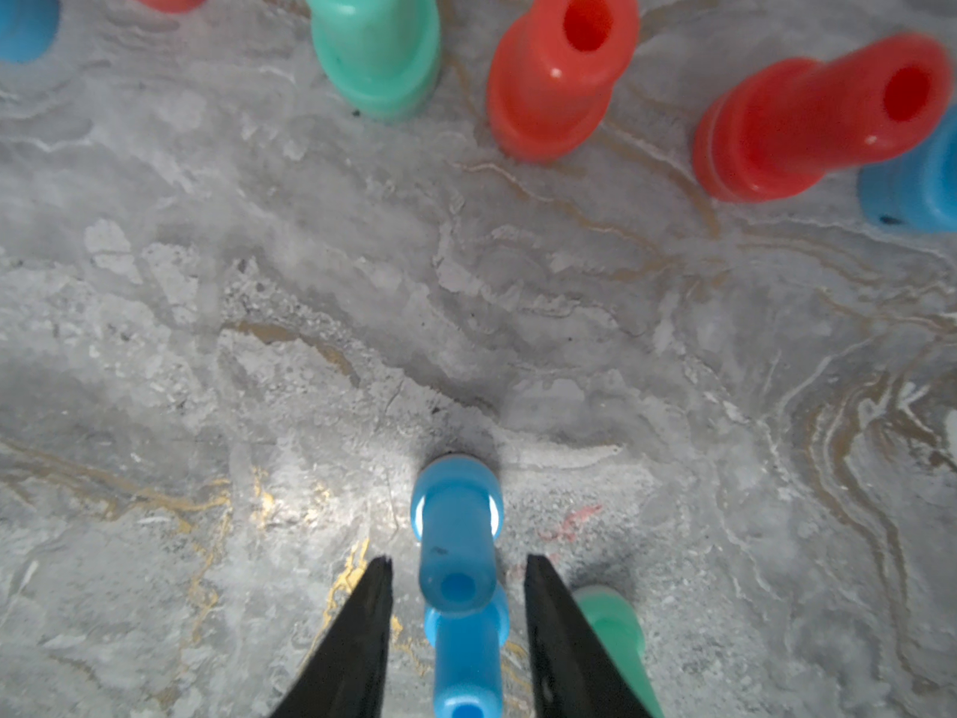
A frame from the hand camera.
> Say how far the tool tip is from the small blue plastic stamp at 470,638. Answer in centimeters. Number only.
2.4
